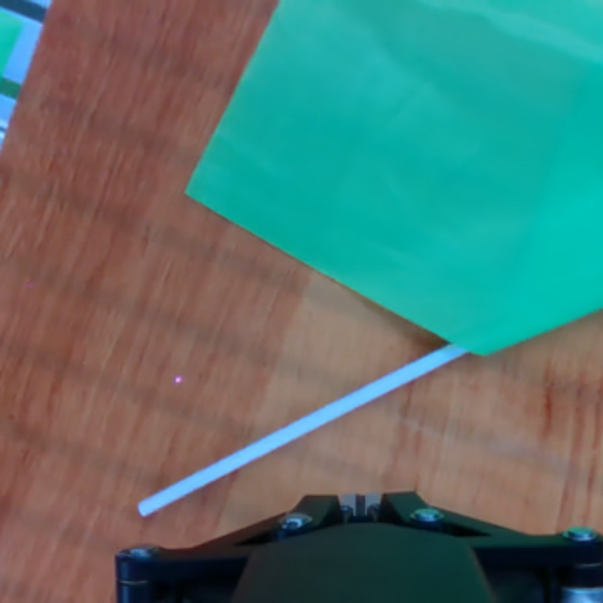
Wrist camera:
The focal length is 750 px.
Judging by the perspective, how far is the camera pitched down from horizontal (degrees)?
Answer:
83 degrees
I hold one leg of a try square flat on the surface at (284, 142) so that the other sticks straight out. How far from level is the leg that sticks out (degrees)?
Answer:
89 degrees
